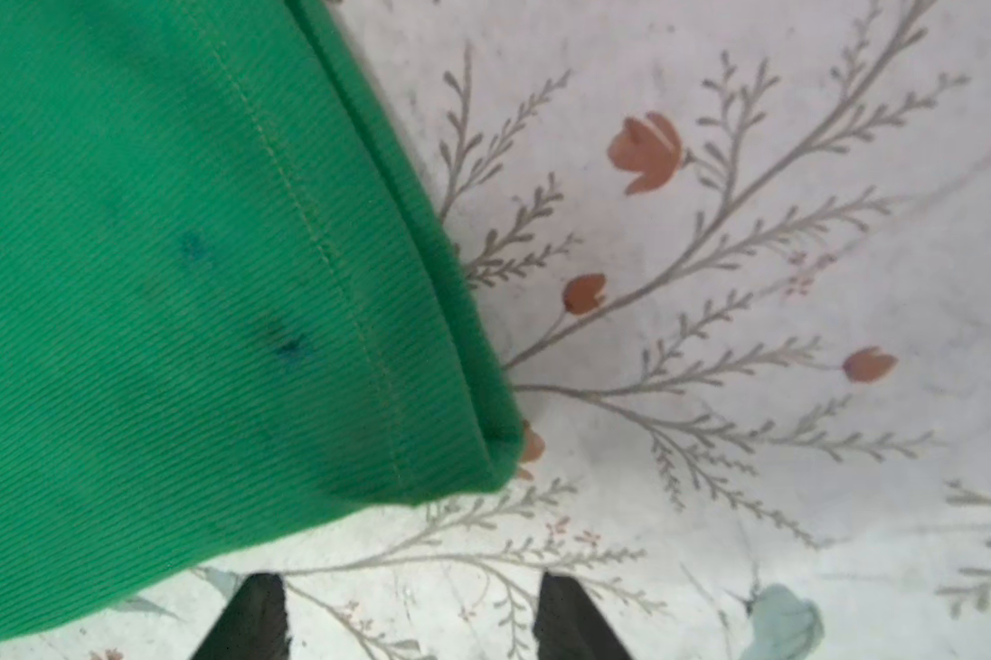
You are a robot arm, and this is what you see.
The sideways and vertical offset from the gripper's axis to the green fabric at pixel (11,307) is 8.2 centimeters left and 2.3 centimeters up.
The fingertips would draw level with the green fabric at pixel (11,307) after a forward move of 4.9 centimeters.
